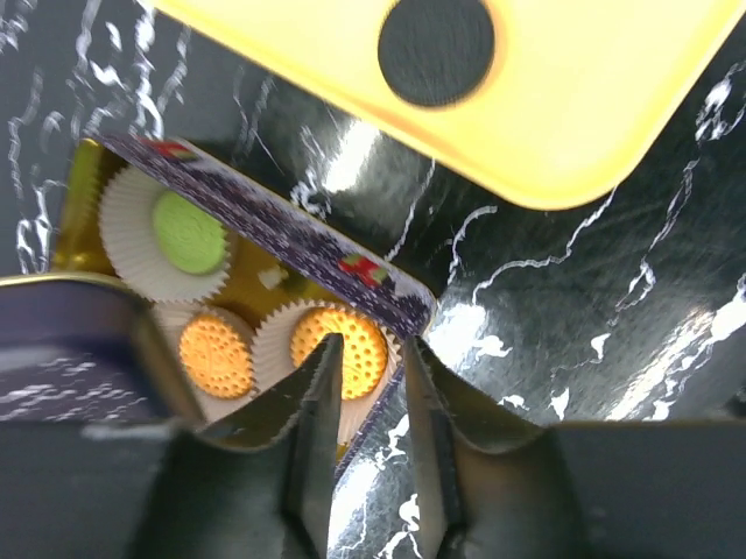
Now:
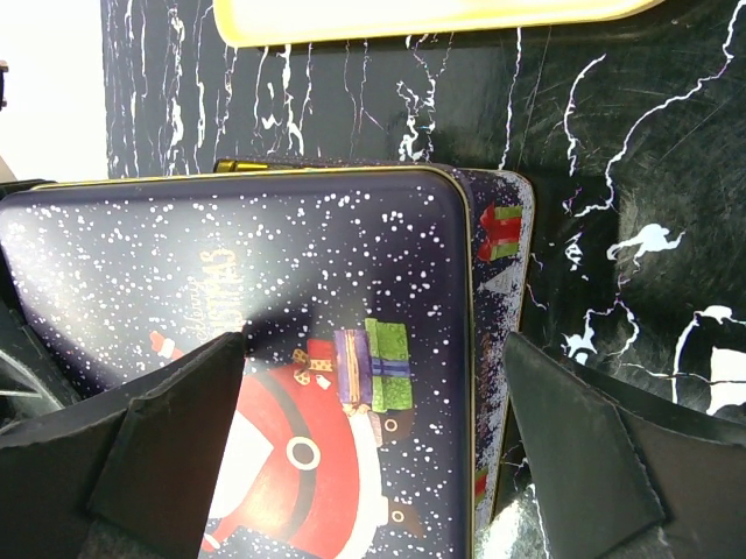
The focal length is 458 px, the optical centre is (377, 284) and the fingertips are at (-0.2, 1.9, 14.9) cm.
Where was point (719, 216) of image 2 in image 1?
[534, 346]
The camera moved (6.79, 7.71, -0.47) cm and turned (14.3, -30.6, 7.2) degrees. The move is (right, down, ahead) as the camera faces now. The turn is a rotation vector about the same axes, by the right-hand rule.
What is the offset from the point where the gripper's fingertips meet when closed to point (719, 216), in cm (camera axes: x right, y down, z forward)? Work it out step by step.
Same point in image 1: (534, 346)
Lens distortion: small
With the camera's turn undone = (534, 346) rotated by (-14.3, 30.6, -7.2) degrees = (973, 481)
Parallax in y = 481 − 216 = 265 px
Pixels from centre = 481 − 284 = 197 px
Depth = (focal length × move down − pixels from centre × move ahead) / parallax = (458 × 7.71 − 197 × (-0.47)) / 265 = (3531.18 − (-92.59)) / 265 = 3623.77 / 265 = 13.7 cm
Right of the camera ≈ 10.4 cm
Down from the camera ≈ -2.1 cm
From the fingertips = (right, down, depth) − fingertips = (10.4, -2.1, 13.7) − (-0.2, 1.9, 14.9) = (10.6, -4.0, -1.2) cm
Between the fingers? no
